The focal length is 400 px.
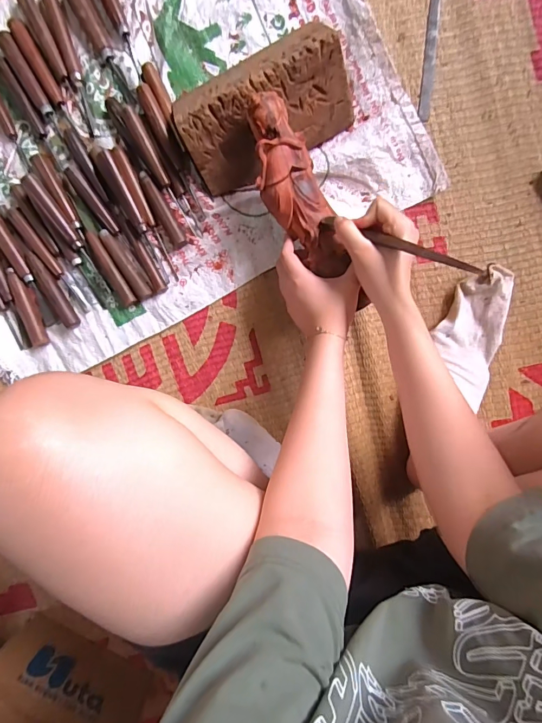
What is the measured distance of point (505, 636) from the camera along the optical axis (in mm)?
238

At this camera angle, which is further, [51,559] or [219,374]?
[219,374]

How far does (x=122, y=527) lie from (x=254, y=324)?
35.7 cm

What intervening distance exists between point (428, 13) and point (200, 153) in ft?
1.08

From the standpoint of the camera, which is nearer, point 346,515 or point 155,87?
point 346,515

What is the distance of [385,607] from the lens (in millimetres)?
298

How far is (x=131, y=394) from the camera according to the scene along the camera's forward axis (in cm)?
29.8

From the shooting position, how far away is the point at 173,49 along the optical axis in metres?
0.51

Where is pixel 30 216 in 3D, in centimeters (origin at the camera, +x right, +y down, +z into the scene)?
(-33.7, -20.3, 55.9)

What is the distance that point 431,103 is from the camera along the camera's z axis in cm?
50.8

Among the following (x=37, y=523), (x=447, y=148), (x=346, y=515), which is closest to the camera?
(x=37, y=523)

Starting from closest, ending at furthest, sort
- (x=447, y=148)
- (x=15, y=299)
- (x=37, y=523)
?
(x=37, y=523), (x=447, y=148), (x=15, y=299)

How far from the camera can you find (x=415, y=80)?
503 millimetres

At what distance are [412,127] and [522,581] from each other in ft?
1.62

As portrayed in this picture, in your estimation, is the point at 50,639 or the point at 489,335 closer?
the point at 489,335

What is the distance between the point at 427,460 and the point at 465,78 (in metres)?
0.48

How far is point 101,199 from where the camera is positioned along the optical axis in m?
0.55

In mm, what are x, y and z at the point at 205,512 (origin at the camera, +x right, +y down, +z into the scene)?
(-47, 109, 286)

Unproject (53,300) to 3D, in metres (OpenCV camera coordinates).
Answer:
(-0.312, -0.088, 0.572)

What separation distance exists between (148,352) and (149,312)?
58 mm

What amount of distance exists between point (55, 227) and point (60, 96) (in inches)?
6.77

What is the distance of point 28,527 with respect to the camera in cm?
23.9

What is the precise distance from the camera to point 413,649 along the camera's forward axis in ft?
0.89
